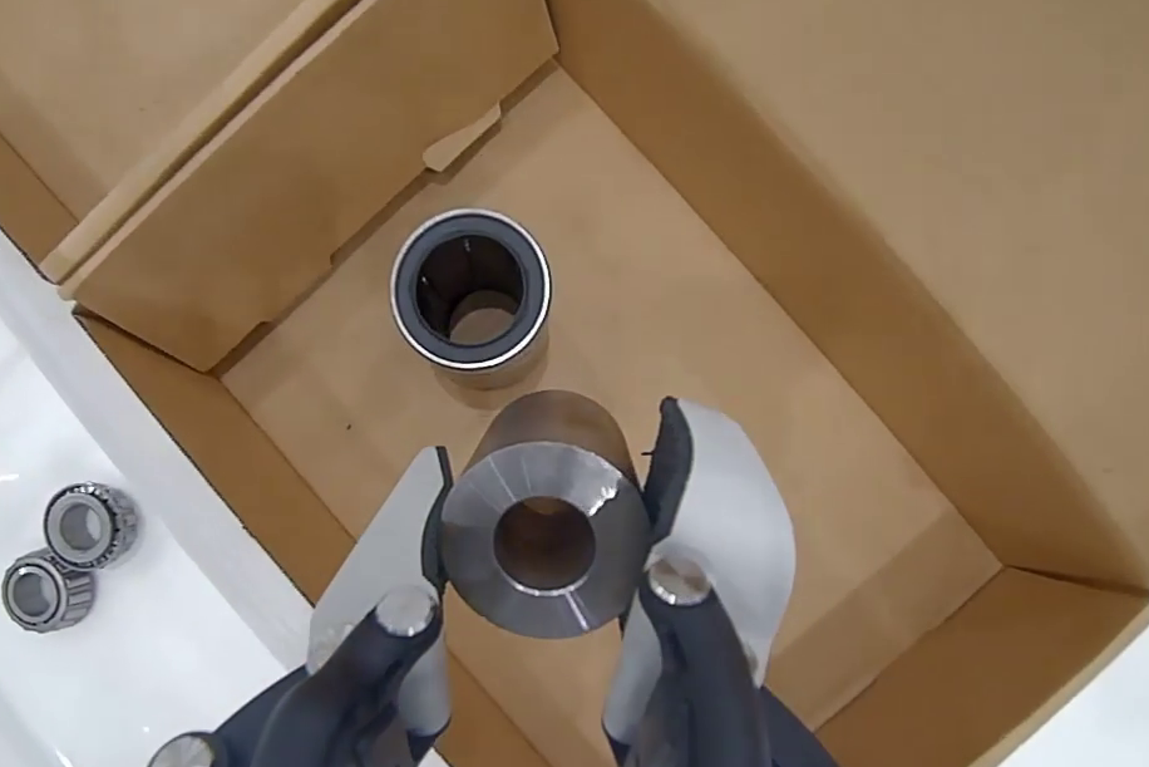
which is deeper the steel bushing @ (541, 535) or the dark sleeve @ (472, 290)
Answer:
Farther: the dark sleeve
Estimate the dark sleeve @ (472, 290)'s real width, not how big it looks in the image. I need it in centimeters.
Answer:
Roughly 5 cm.
